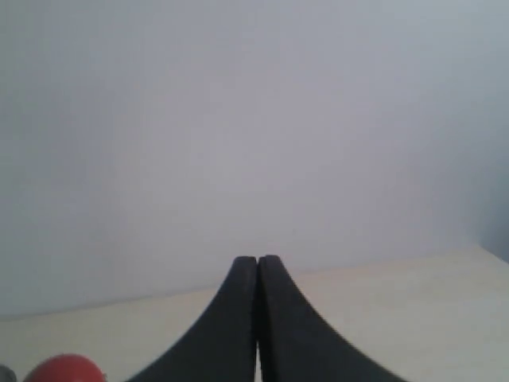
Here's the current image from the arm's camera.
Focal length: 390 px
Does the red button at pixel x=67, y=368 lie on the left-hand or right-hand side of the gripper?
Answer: Left.
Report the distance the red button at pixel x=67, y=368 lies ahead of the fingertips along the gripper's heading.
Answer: About 231 mm.
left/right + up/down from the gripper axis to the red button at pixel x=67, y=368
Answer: Left 200 mm, then down 273 mm.
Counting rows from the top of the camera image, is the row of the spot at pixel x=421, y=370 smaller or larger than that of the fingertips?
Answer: Larger.
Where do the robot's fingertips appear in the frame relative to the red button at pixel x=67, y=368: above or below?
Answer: Above.
